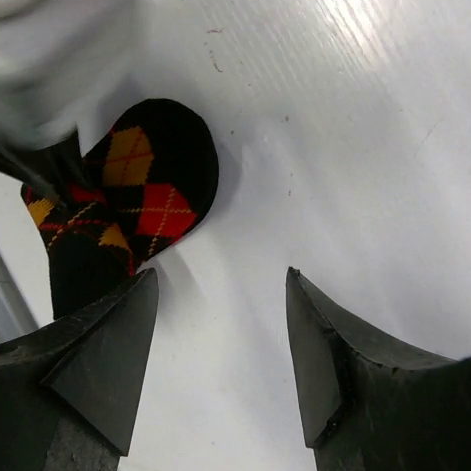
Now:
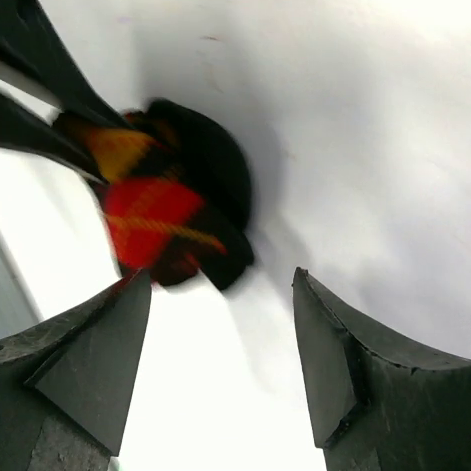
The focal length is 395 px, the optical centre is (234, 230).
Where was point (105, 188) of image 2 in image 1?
moved
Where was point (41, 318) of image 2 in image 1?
[40, 323]
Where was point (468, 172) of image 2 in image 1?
[434, 118]
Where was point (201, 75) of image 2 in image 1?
[209, 62]
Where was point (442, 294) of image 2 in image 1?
[426, 223]
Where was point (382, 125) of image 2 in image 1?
[364, 88]
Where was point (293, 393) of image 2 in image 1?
hidden
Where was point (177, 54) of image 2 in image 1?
[186, 47]
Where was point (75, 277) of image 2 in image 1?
hidden
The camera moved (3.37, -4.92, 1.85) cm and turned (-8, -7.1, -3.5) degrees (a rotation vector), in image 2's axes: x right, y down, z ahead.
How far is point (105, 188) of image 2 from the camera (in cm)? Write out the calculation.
In image 1: it moved, so can't triangulate
Depth by eye ≈ 15.9 cm
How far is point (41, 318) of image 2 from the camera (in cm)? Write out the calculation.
In image 1: (40, 323)
Lens distortion: small
Corrected for the turn = (40, 323) rotated by (8, 7.1, 3.5) degrees = (97, 253)
Shift in y = 253 - 318 = -65 px
Pixels from centre = 253 - 230 = 23 px
Depth = (focal length * move down - pixels from centre * move ahead) / shift = (395 * (-4.92) - 23 * 1.85) / (-65) = (-1943.4 - 42.55) / (-65) = -1985.95 / (-65) = 30.6 cm
